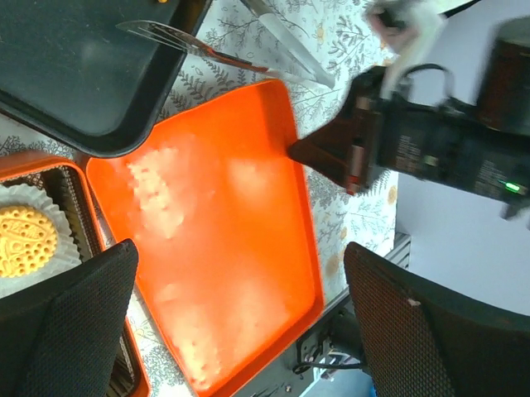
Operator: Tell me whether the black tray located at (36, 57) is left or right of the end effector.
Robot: left
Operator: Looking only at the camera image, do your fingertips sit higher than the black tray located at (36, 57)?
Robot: no
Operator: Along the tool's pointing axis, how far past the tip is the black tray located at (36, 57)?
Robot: 14.1 centimetres
